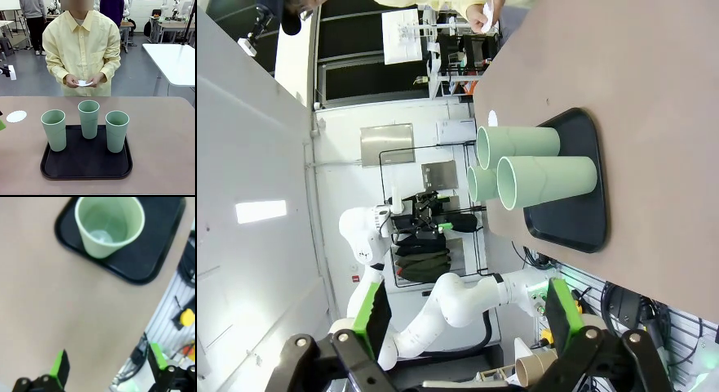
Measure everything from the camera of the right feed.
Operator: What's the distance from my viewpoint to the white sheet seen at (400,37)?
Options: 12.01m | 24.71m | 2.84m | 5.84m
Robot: 2.84m
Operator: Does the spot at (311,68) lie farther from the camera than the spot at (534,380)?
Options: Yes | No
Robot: Yes
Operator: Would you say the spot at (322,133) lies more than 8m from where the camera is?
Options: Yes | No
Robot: No
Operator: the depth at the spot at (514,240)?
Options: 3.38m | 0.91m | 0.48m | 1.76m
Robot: 0.91m
